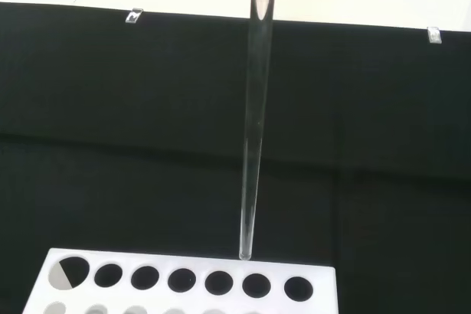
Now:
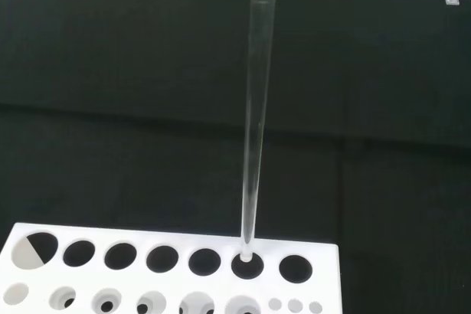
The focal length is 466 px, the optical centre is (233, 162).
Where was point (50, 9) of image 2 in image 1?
[64, 45]
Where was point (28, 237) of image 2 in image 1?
[61, 261]
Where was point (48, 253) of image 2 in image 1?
[80, 275]
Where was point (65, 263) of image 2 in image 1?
[96, 284]
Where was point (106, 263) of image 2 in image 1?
[132, 284]
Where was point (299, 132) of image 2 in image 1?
[297, 162]
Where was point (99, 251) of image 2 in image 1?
[126, 273]
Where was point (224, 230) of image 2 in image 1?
[231, 253]
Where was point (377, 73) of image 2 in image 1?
[367, 107]
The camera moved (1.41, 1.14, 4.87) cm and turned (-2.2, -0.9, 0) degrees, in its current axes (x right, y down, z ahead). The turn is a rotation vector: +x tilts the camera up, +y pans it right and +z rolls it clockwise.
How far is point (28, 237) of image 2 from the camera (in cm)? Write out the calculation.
Match in image 1: (61, 261)
Lens distortion: small
Without the rotation = (61, 261) rotated by (2.2, 0.9, 0) degrees = (70, 242)
Shift in x = 70 - 28 = 42 px
Pixels from centre = 70 - 233 = -163 px
Depth = (focal length * move right - pixels from centre * move ahead) / shift = (466 * 1.41 - (-163) * 4.87) / 42 = (657.06 - (-793.81)) / 42 = 1450.87 / 42 = 34.5 cm
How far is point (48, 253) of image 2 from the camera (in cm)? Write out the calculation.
Match in image 1: (80, 275)
Lens distortion: small
Without the rotation = (80, 275) rotated by (2.2, 0.9, 0) degrees = (89, 256)
Shift in x = 89 - 48 = 41 px
Pixels from centre = 89 - 233 = -144 px
Depth = (focal length * move right - pixels from centre * move ahead) / shift = (466 * 1.41 - (-144) * 4.87) / 41 = (657.06 - (-701.28)) / 41 = 1358.34 / 41 = 33.1 cm
